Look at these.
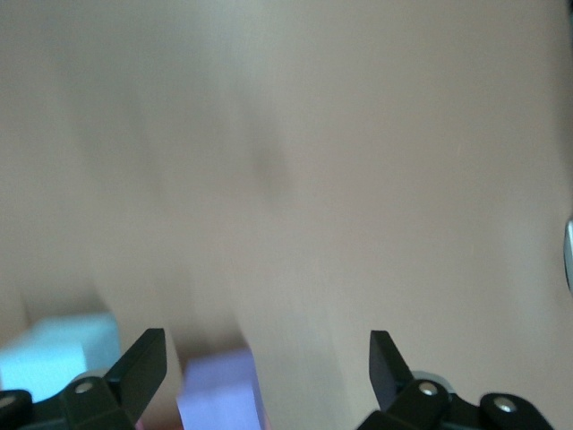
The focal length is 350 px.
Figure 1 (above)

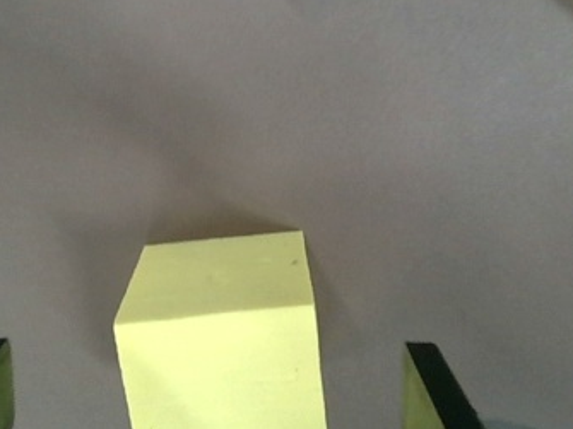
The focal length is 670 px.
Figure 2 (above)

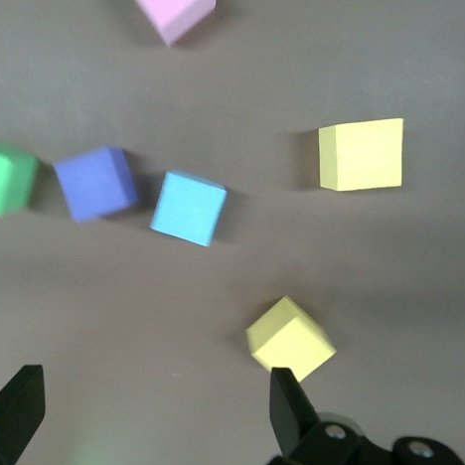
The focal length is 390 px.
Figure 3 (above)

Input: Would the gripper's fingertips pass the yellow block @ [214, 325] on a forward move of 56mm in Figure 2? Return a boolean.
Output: True
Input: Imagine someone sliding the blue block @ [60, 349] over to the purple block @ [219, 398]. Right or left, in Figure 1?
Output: Right
